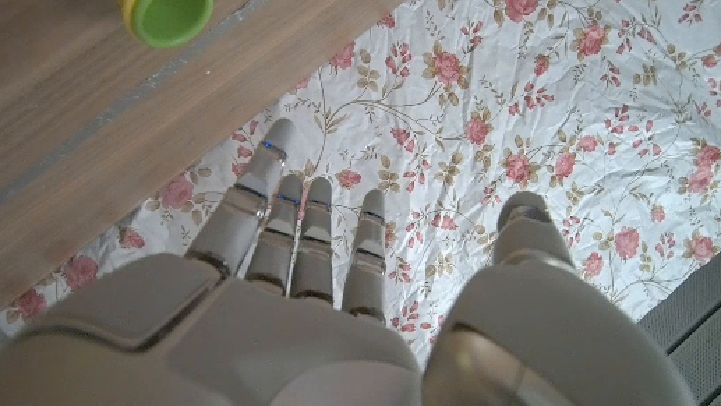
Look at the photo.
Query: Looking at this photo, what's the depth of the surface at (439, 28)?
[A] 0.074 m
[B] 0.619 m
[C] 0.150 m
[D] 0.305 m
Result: B
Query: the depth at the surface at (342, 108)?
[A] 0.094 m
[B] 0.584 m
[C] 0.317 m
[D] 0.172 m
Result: B
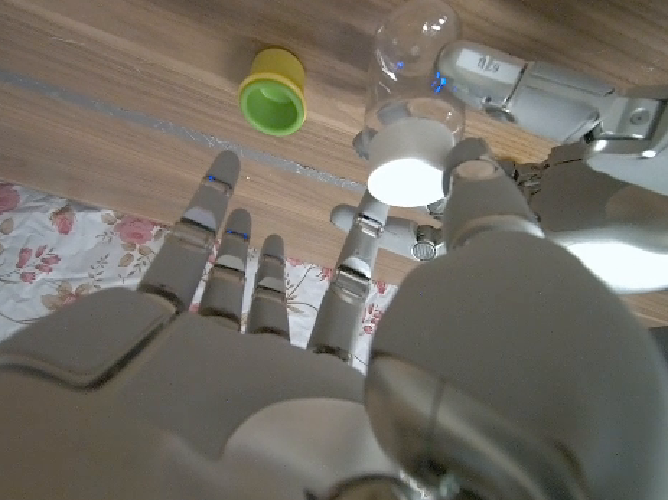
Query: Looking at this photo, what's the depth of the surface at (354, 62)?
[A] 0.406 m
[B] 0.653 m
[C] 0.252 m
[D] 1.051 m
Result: C
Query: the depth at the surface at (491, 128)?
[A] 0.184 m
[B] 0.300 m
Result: B
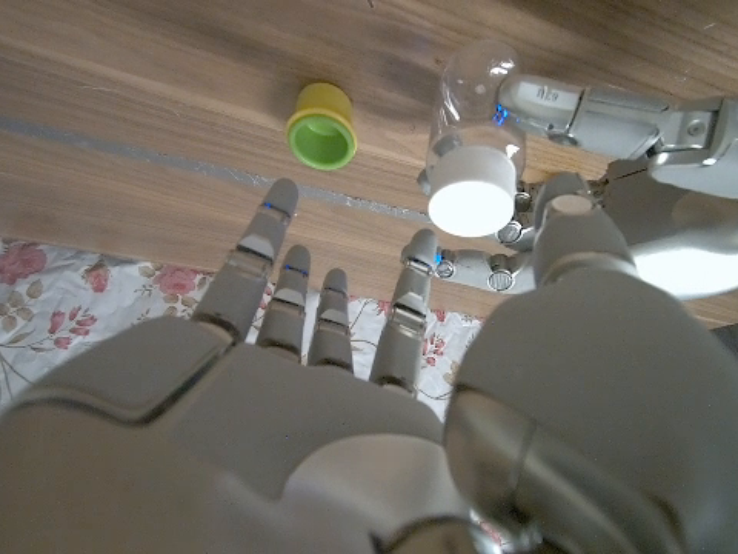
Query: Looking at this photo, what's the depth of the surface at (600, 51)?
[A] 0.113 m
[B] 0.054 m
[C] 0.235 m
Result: C
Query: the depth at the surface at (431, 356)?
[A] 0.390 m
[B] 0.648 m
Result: B
